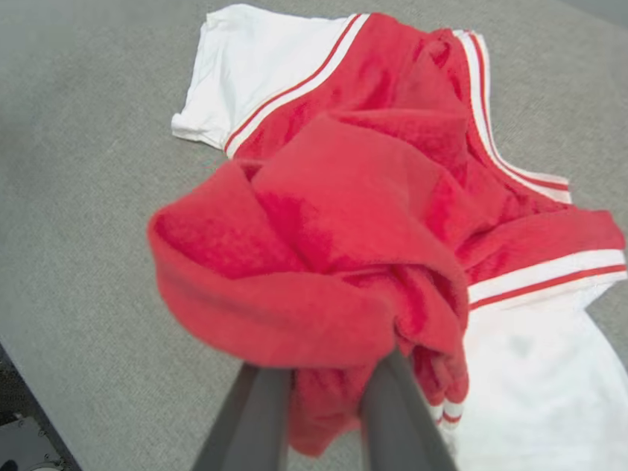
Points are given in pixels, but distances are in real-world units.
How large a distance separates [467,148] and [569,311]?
102 mm

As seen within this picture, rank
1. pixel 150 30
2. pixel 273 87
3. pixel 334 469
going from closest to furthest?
pixel 334 469, pixel 273 87, pixel 150 30

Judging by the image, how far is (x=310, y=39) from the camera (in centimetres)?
28.3

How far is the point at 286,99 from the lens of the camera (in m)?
0.248

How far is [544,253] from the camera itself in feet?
0.580

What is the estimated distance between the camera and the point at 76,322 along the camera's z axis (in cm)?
24.2

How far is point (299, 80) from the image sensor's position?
26.2 centimetres

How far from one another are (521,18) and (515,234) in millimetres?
201

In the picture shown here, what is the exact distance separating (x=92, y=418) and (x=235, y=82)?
0.248m

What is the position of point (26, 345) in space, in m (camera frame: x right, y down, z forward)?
(-0.202, 0.077, 0.248)

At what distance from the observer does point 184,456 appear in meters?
0.201

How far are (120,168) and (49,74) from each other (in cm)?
14.7

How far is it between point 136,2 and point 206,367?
0.337 metres

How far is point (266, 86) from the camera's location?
0.874 ft

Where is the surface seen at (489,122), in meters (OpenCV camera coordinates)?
(0.111, -0.071, 0.233)

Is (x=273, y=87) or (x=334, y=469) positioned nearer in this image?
(x=334, y=469)

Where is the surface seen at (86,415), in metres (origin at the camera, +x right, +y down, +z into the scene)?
(-0.143, 0.113, 0.221)

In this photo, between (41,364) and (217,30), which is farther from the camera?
(217,30)

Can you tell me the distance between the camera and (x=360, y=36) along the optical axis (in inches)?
10.60

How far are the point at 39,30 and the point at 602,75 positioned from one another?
490mm

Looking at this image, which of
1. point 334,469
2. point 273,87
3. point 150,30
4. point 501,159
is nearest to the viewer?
point 334,469

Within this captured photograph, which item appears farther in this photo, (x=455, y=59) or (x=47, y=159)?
(x=47, y=159)

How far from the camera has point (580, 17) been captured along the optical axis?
280mm
